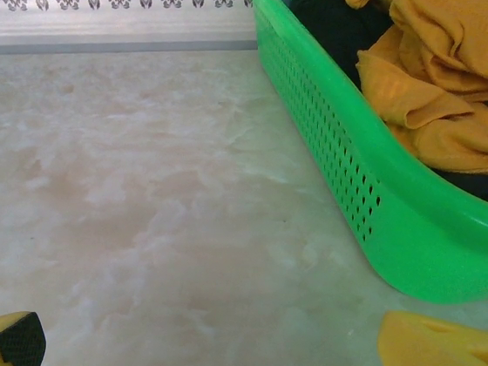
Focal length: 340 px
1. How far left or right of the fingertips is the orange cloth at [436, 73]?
right 0.128 meters
